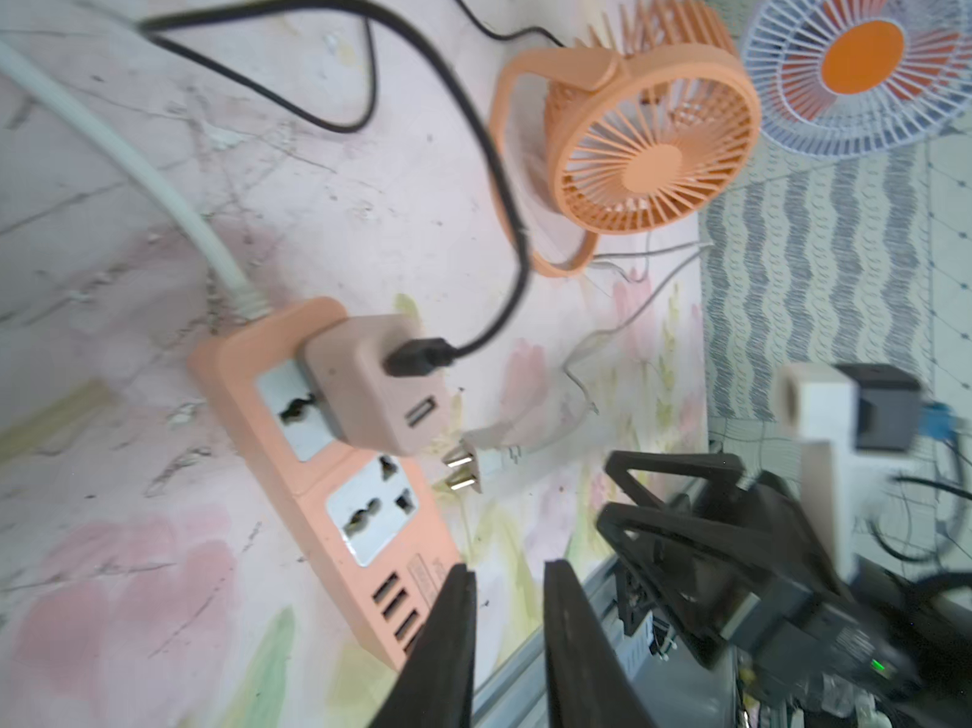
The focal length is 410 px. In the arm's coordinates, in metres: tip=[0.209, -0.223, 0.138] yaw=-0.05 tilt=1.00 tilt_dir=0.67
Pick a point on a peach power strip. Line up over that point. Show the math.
Peach power strip: at (373, 519)
Going straight down, the gripper lands at: (326, 517)
Offset right in the image ≈ 0.020 m
Offset up in the image ≈ -0.005 m
Image right, in the arm's axes = (cos(yaw), sin(yaw)) = (cos(-0.05), sin(-0.05)) = (0.999, -0.050)
Image up, in the arm's axes = (-sin(yaw), cos(yaw)) = (0.050, 0.999)
Move = offset right × image right + offset up × image up = 0.020 × (0.999, -0.050) + (-0.005) × (0.050, 0.999) = (0.020, -0.006) m
Target = tip + move = (0.209, -0.223) + (0.020, -0.006) = (0.229, -0.229) m
Length of the move = √(0.020² + (-0.006)²) = 0.021 m
Lined up to begin with (within 0.02 m)? 0.021 ≥ 0.02, so no
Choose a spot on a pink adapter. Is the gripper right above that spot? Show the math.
Pink adapter: at (363, 390)
Going straight down, the gripper lands at: (326, 517)
Offset right in the image ≈ -0.011 m (measured in the arm's xy plane; from this camera angle, the point appears right of the landing spot)
Offset up in the image ≈ 0.043 m
Image right, in the arm's axes = (cos(yaw), sin(yaw)) = (cos(-0.05), sin(-0.05)) = (0.999, -0.050)
Image up, in the arm's axes = (-sin(yaw), cos(yaw)) = (0.050, 0.999)
Move = offset right × image right + offset up × image up = -0.011 × (0.999, -0.050) + 0.043 × (0.050, 0.999) = (-0.009, 0.044) m
Target = tip + move = (0.209, -0.223) + (-0.009, 0.044) = (0.200, -0.179) m
Length of the move = √((-0.009)² + 0.044²) = 0.045 m
Lined up (within 0.02 m)? 0.045 ≥ 0.02, so no
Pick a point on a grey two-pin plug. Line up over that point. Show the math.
Grey two-pin plug: at (472, 468)
Going straight down, the gripper lands at: (326, 517)
Offset right in the image ≈ 0.101 m
Offset up in the image ≈ 0.004 m
Image right, in the arm's axes = (cos(yaw), sin(yaw)) = (cos(-0.05), sin(-0.05)) = (0.999, -0.050)
Image up, in the arm's axes = (-sin(yaw), cos(yaw)) = (0.050, 0.999)
Move = offset right × image right + offset up × image up = 0.101 × (0.999, -0.050) + 0.004 × (0.050, 0.999) = (0.101, -0.001) m
Target = tip + move = (0.209, -0.223) + (0.101, -0.001) = (0.310, -0.224) m
Length of the move = √(0.101² + (-0.001)²) = 0.101 m
Lined up to begin with (within 0.02 m)? 0.101 ≥ 0.02, so no
